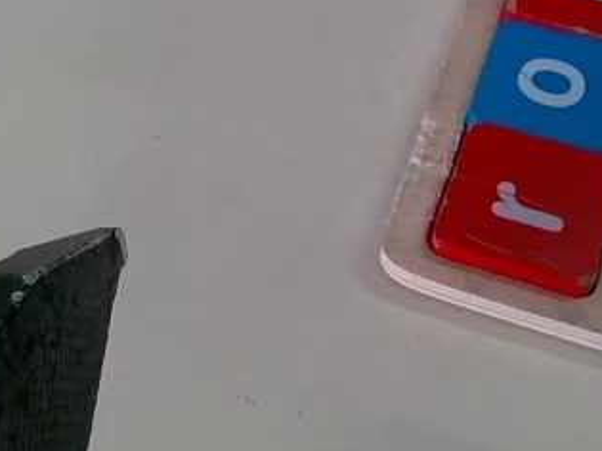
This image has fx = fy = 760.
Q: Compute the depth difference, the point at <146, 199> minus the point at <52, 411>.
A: I'd say 80 millimeters.
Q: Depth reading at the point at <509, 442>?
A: It's roughly 131 millimeters from the lens.
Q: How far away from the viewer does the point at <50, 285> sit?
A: The depth is 78 millimeters.
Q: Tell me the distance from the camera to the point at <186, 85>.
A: That's 174 millimeters.
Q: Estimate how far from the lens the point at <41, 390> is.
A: 75 millimeters.
